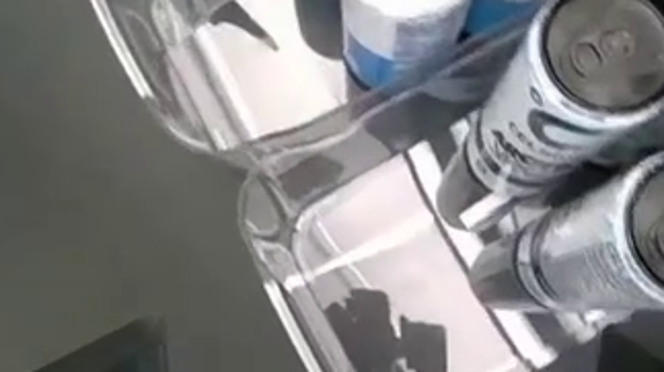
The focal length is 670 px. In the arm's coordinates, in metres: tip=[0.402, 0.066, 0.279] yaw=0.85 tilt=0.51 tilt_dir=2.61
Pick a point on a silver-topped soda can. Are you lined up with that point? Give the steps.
Silver-topped soda can: at (662, 243)
Spot straight below the gripper: (386, 324)
Error right in the picture ≈ 0.098 m
Error up in the picture ≈ 0.030 m
Picture right, in the arm's axes = (cos(yaw), sin(yaw)) = (cos(0.85), sin(0.85)) = (0.660, 0.751)
Picture up, in the arm's axes = (-sin(yaw), cos(yaw)) = (-0.751, 0.660)
Move = error right · picture right + error up · picture up = 0.098 · (0.660, 0.751) + 0.030 · (-0.751, 0.660) = (0.042, 0.093) m
New position = tip + move = (0.402, 0.066) + (0.042, 0.093) = (0.444, 0.159) m
Distance to move = √(0.042² + 0.093²) = 0.102 m
Lined up (within 0.02 m)? 0.102 ≥ 0.02, so no
